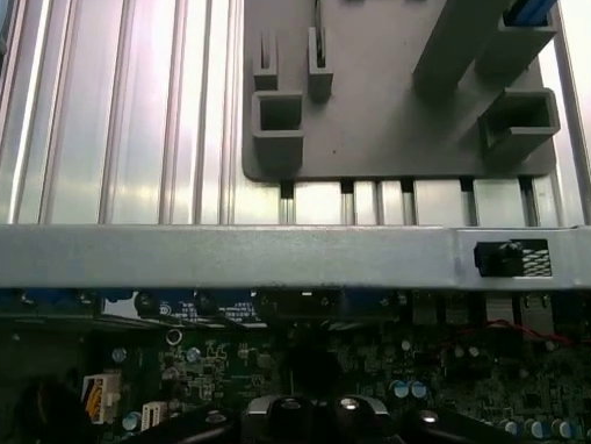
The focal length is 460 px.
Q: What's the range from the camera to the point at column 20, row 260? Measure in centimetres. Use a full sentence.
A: The point at column 20, row 260 is at a depth of 11.5 centimetres.
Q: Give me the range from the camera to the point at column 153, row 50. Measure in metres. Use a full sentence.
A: Relative to the camera, the point at column 153, row 50 sits at a depth of 0.329 metres.
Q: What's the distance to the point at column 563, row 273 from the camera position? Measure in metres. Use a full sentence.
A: From where the picture was taken, the point at column 563, row 273 is about 0.118 metres away.
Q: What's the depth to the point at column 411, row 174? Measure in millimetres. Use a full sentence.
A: Measured from the camera, the point at column 411, row 174 is 301 millimetres away.
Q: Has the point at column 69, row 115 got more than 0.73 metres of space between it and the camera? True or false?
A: false
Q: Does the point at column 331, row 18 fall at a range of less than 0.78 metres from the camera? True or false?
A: true
